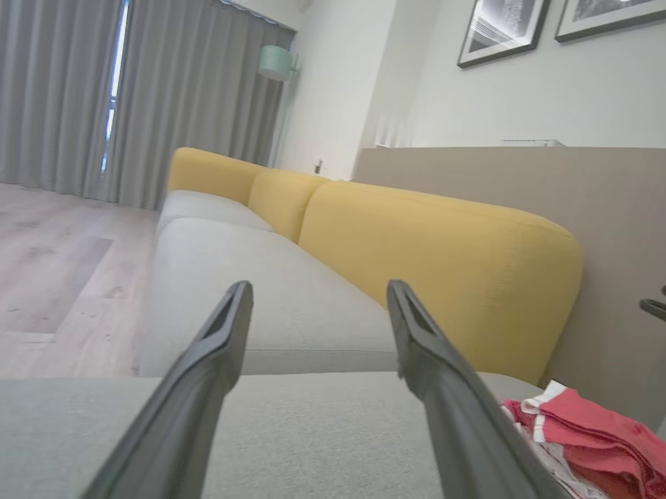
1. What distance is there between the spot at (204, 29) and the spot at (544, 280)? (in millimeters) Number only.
3565
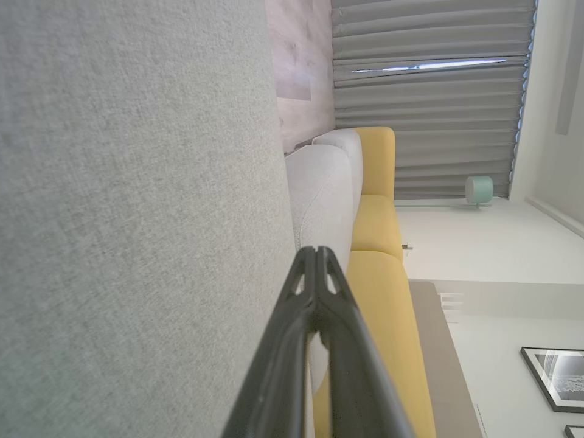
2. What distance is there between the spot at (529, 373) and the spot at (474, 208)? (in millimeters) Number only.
2080
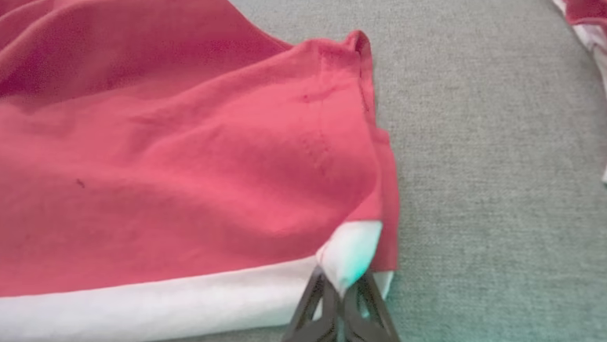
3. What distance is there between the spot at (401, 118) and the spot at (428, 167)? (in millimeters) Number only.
29
